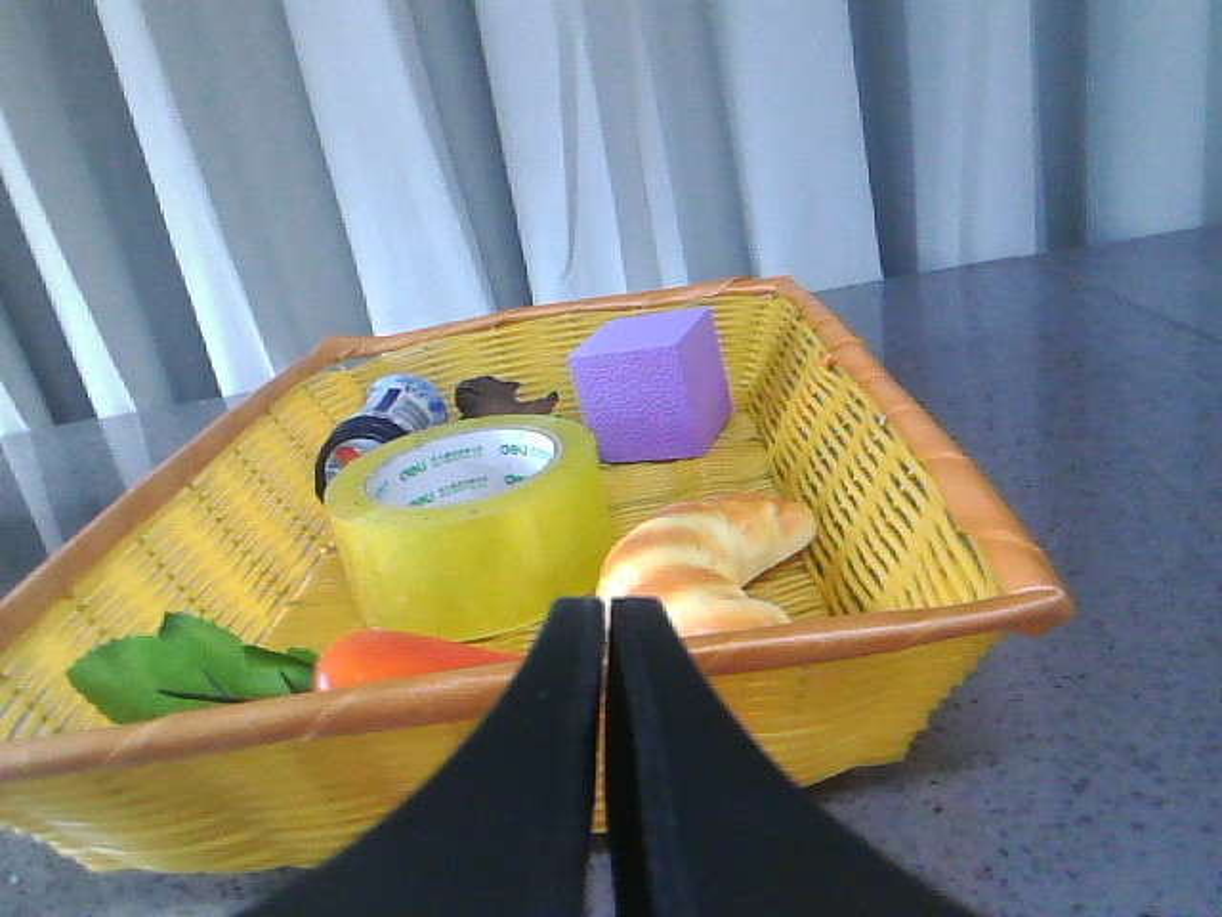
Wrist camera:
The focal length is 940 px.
### camera to the green leaf at 174,665 distance pls
approx. 26.6 cm

### From this photo, how wide is the tape at 468,526?
approx. 10.5 cm

### Please estimate how far the green leaf at 174,665 lies from the croissant at 705,554.
approx. 16.1 cm

